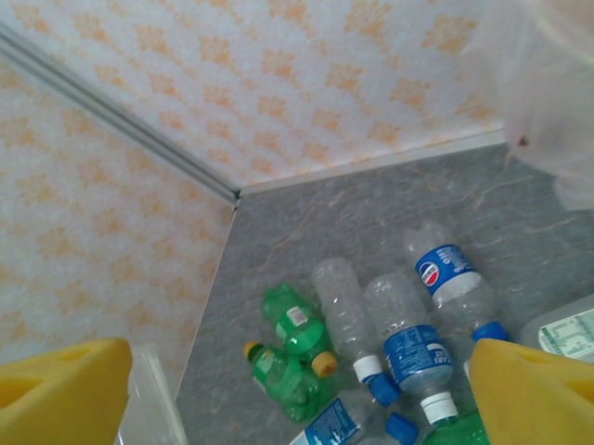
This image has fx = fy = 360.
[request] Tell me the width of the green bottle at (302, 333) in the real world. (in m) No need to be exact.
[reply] 0.06 meters wide.
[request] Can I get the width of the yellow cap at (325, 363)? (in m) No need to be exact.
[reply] Something like 0.03 meters.
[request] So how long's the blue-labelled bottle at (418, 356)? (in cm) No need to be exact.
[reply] 16 centimeters end to end.
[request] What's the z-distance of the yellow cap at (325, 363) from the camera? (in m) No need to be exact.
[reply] Around 0.46 meters.
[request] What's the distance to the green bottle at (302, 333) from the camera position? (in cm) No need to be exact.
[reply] Around 48 centimeters.
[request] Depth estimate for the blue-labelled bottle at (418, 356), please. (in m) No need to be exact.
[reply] Estimated at 0.37 meters.
